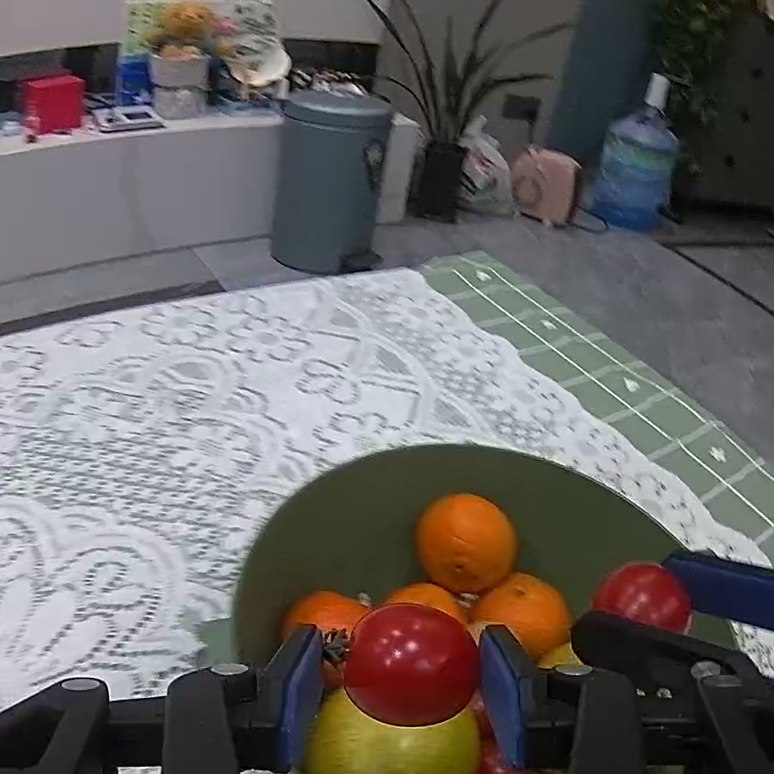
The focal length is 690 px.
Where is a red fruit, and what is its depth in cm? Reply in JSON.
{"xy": [410, 663], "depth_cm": 14.3}
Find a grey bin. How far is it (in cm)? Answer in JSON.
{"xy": [328, 180], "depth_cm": 140.1}
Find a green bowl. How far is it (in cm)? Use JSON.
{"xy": [552, 501], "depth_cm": 31.9}
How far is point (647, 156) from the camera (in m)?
2.07
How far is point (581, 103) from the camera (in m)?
2.20
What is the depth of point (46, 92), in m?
1.19
